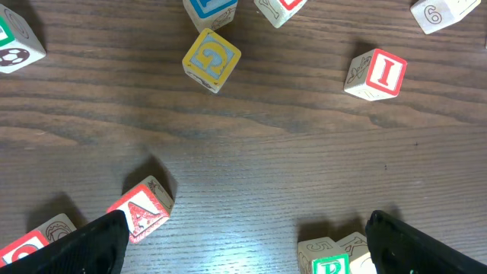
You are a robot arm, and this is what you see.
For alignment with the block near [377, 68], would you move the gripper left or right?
right

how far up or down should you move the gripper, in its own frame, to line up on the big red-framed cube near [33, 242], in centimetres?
5.2 cm down

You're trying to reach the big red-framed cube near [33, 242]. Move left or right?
left

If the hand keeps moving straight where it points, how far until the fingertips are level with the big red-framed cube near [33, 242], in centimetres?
3.6 cm

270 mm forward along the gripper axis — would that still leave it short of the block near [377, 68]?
no

